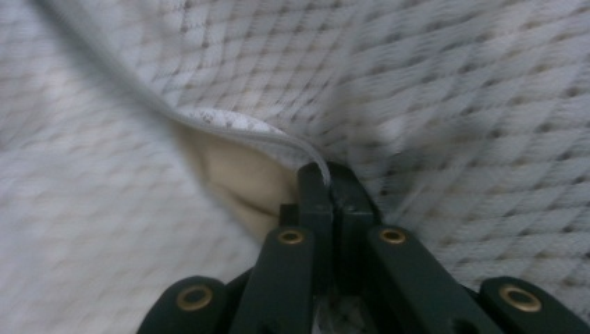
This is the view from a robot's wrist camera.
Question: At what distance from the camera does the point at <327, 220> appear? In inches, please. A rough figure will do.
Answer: 3

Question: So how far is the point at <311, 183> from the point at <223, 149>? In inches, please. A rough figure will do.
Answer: 2

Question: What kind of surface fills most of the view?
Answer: Most of the view is filled with white, textured fabric.

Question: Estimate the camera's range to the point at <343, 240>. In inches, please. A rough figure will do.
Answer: 3

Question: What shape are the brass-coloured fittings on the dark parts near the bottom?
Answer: Small round rings

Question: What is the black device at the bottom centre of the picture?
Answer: Gripper

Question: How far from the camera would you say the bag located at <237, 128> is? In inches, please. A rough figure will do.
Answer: 5

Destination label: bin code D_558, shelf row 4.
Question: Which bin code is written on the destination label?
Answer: The bin code on the label is D_558.

